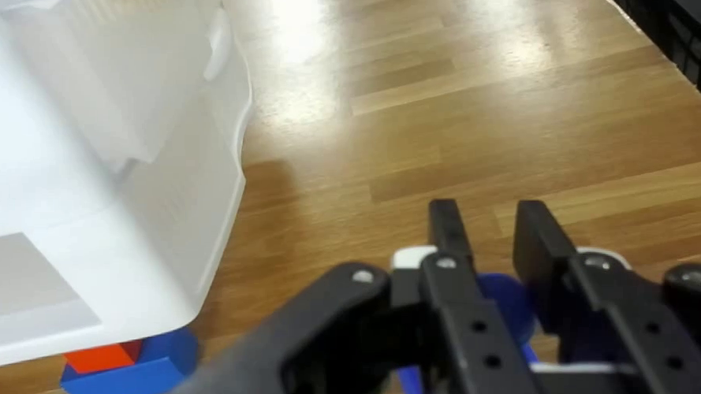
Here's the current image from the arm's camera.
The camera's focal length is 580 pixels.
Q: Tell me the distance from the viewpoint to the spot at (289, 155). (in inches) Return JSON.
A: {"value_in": 18.1}
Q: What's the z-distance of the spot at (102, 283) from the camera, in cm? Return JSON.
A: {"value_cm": 26.1}
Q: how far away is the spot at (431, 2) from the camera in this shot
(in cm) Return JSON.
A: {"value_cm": 58.4}
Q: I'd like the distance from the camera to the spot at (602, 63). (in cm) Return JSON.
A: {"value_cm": 44.0}
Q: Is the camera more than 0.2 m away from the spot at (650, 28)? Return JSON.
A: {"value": true}
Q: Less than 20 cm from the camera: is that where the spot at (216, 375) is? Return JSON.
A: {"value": true}
